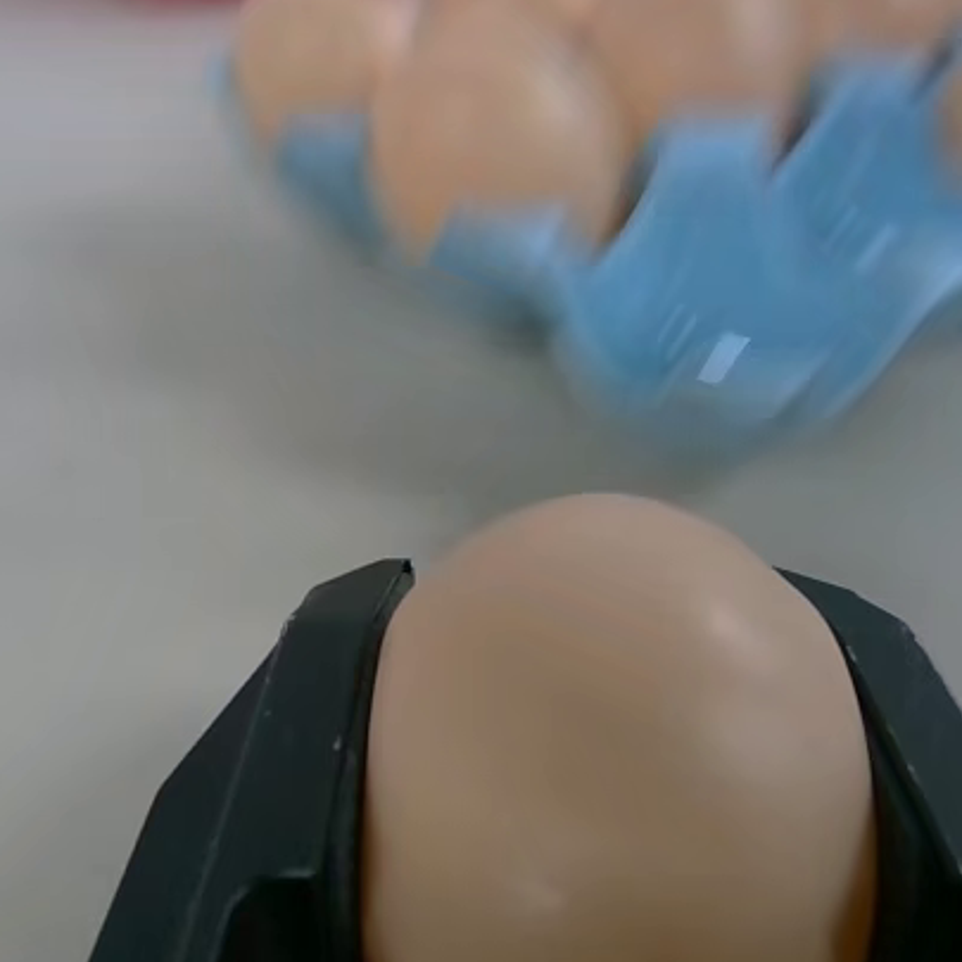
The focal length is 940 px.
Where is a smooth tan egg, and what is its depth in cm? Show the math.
Location: (618, 818)
Edges: (366, 799), (870, 799)
Apparent size = 870 - 366 = 504 px
Physical size: about 3.5 cm
Distance = focal length * physical size / apparent size = 940 * 3.5 / 504 = 6.5 cm
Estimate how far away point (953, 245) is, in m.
0.141
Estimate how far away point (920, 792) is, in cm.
6.2
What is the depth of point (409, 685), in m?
0.069
